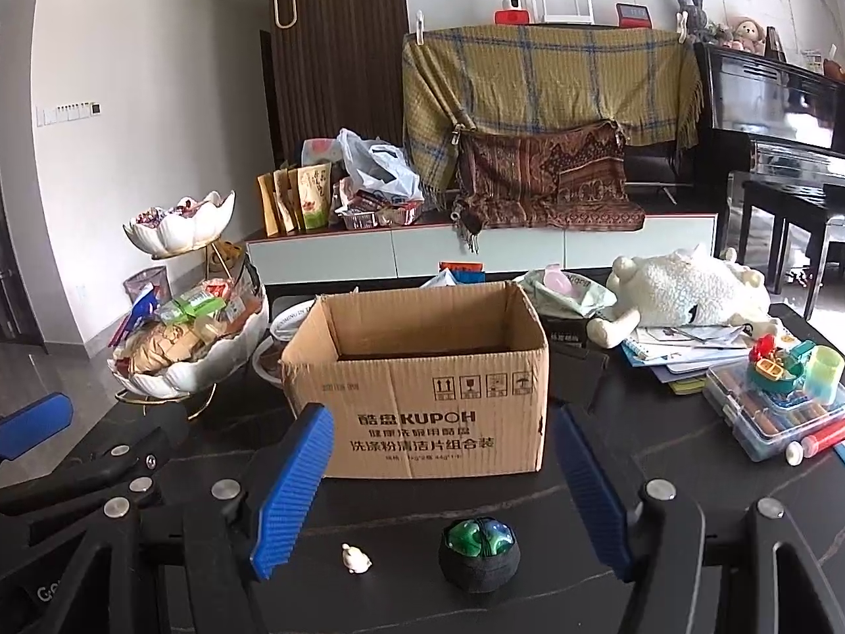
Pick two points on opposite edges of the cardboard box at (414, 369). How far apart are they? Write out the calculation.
Actual span ≈ 20.3 cm
Edges: (409, 289), (423, 477)
Span in pixels = sqrt((423 - 409)^2 + (477 - 289)^2) = 189 px
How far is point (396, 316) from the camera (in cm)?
45.4
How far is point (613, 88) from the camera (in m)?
1.372
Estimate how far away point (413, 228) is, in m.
1.483
